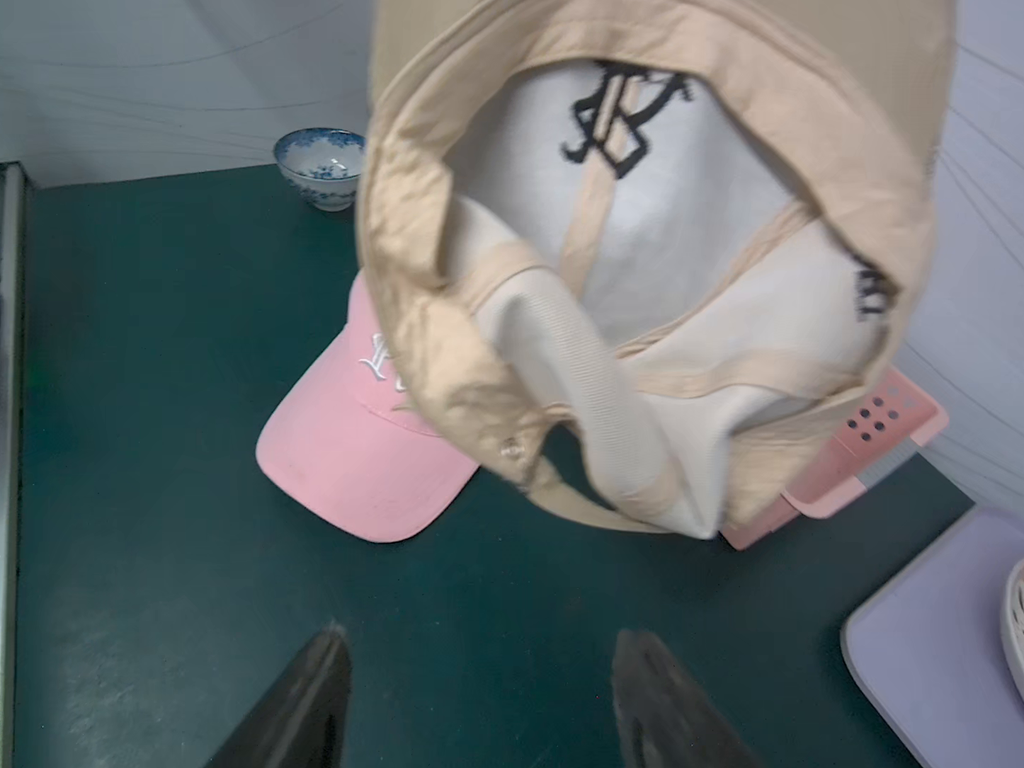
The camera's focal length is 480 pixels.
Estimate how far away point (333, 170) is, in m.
0.61
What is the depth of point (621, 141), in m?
0.20
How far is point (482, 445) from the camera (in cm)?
17.9
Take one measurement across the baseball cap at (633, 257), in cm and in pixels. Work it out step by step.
Actual size: about 20.7 cm
Endpoints: (359, 257), (930, 257)
Size in pixels = 930 - 359 = 571 px
